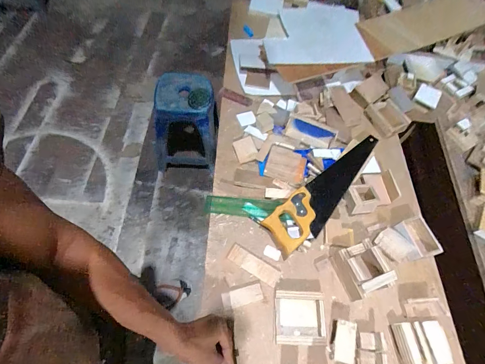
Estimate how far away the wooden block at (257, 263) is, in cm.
60.1
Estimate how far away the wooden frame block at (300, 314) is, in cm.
55.1
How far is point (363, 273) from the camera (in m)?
0.545
